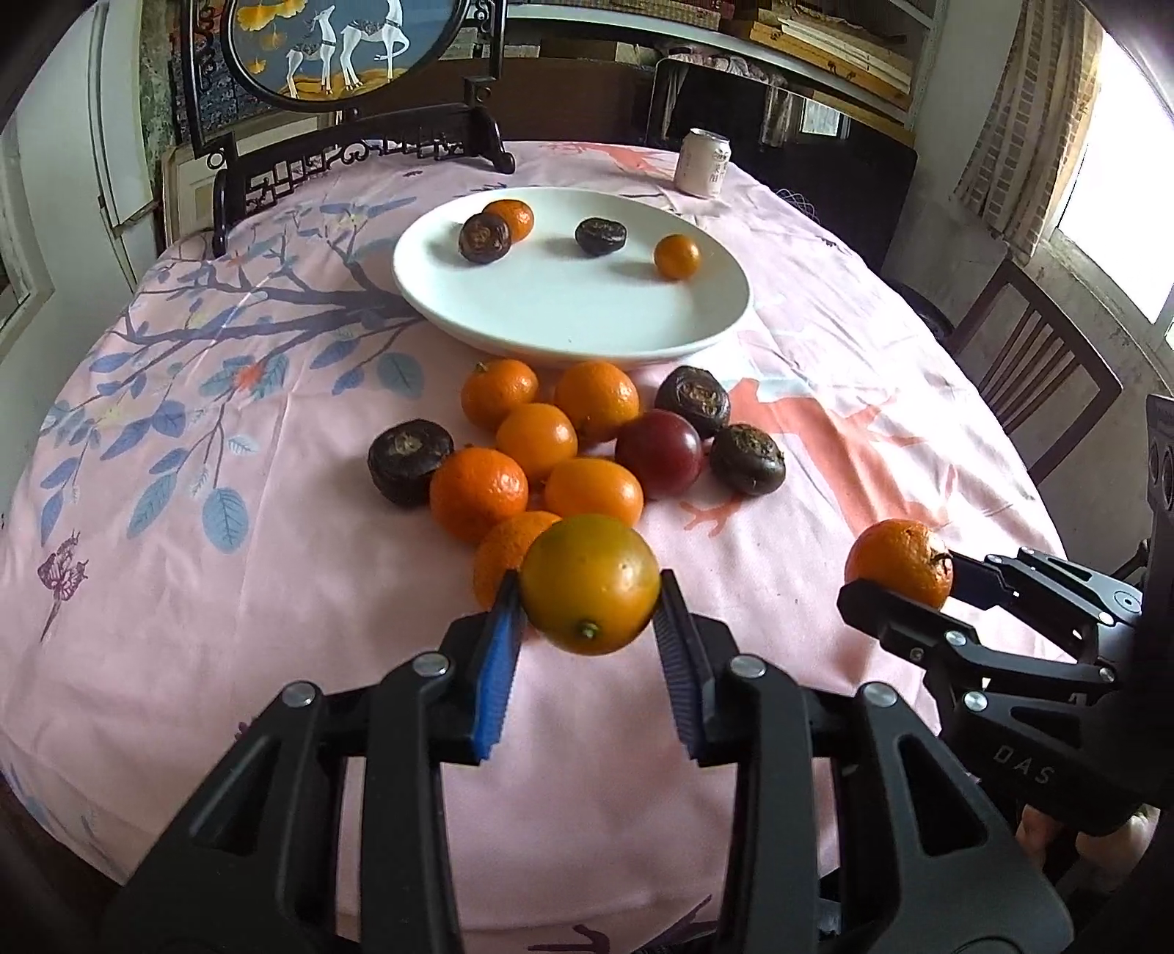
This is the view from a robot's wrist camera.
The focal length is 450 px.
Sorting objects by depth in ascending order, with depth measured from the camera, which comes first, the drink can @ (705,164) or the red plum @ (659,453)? the red plum
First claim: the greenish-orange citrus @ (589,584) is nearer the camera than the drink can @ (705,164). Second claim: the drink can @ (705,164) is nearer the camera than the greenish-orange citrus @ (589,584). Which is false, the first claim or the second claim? the second claim
